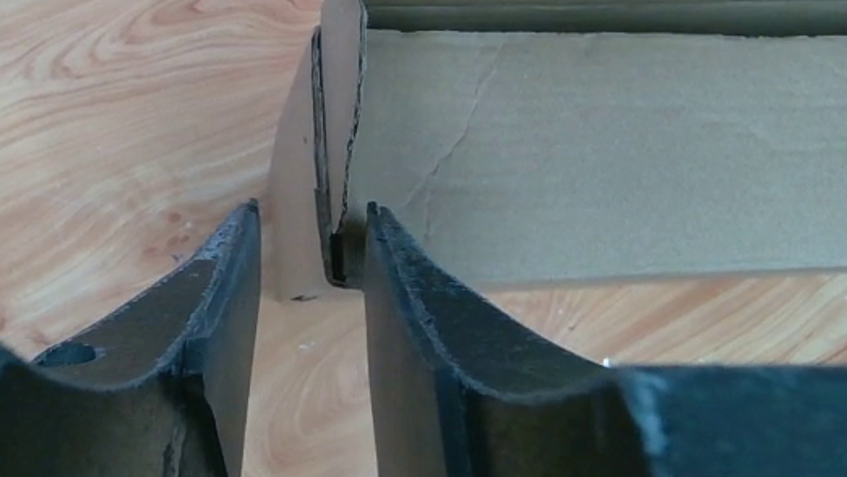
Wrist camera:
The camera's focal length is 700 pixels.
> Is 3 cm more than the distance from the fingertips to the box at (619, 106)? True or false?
false
